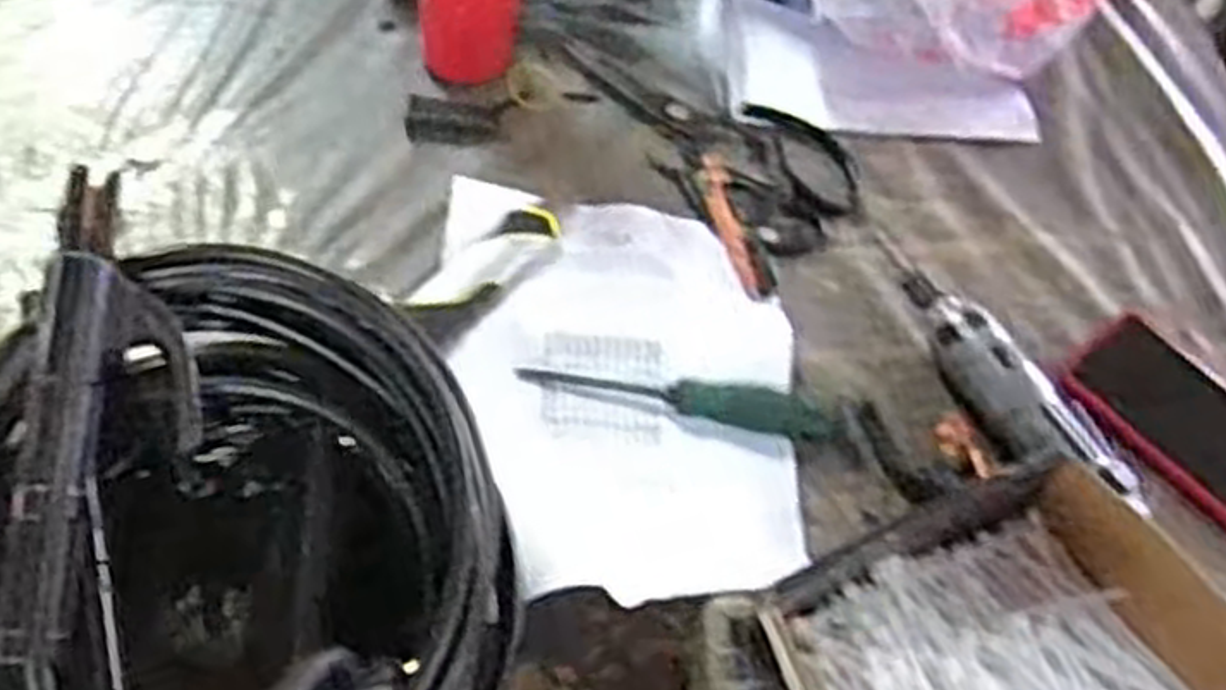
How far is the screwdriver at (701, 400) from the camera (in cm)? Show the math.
Edge pixels: (517, 370), (845, 439)
True size across the line of sight ≈ 19.3 cm
Size in pixels = sqrt((845 - 517)^2 + (439 - 370)^2) = 335 px
Focal length ≈ 1280 px
Depth = focal length * true size / size in pixels = 1280 * 19.3 / 335 = 73.7 cm
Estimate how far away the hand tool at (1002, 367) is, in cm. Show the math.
Edge pixels: (874, 229), (1145, 515)
True size across the line of sight ≈ 23.0 cm
Size in pixels = sqrt((1145 - 874)^2 + (515 - 229)^2) = 394 px
Depth = focal length * true size / size in pixels = 1280 * 23.0 / 394 = 74.7 cm
